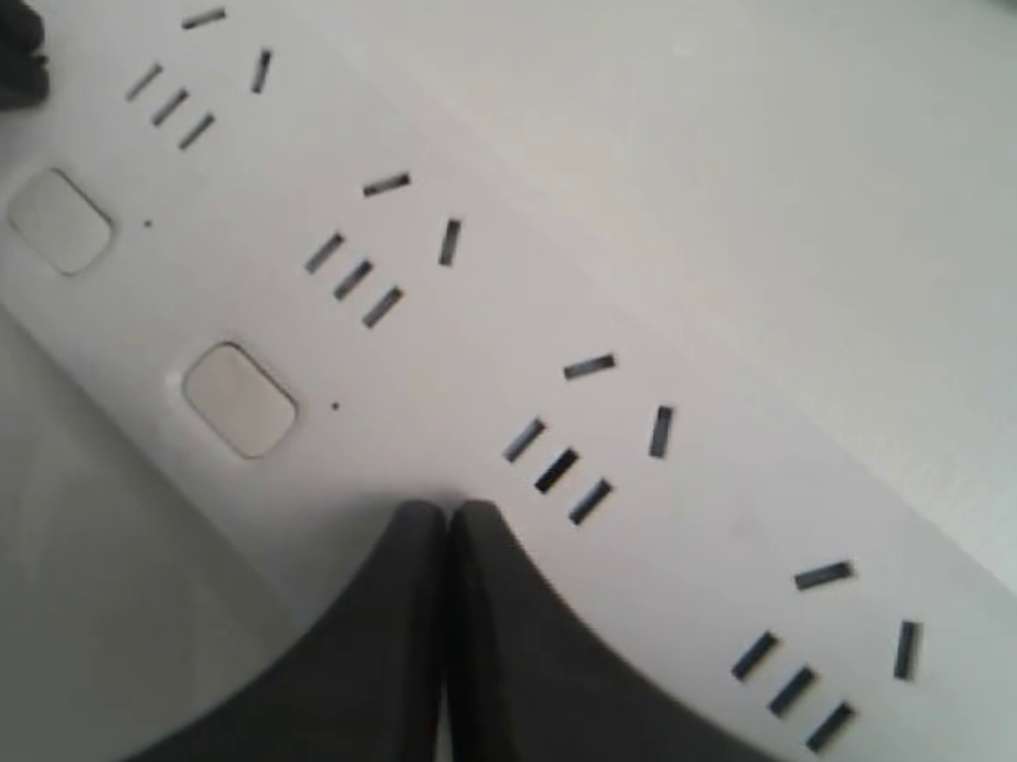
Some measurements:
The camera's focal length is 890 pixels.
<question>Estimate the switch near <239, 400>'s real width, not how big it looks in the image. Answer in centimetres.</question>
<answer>A grasp on the switch near <239, 400> requires a jaw opening of about 1.1 cm.</answer>
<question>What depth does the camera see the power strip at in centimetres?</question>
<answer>The camera's distance to the power strip comes out to 13.5 cm.</answer>
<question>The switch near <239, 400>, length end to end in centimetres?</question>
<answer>At full length, the switch near <239, 400> measures close to 1.7 cm.</answer>
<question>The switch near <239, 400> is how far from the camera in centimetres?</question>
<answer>The distance from the camera to the switch near <239, 400> is 13.2 cm.</answer>
